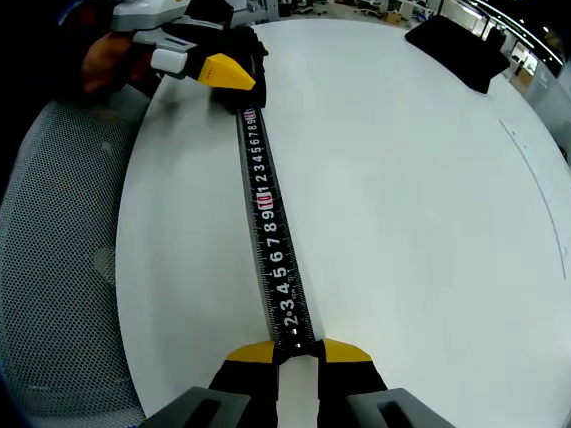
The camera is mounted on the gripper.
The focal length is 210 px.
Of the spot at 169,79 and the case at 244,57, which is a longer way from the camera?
The spot at 169,79.
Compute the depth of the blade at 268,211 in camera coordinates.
13.3 cm.
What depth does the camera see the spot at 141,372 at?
10.9 cm.
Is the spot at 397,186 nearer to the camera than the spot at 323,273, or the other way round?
The spot at 323,273.
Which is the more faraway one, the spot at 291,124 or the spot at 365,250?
The spot at 291,124.
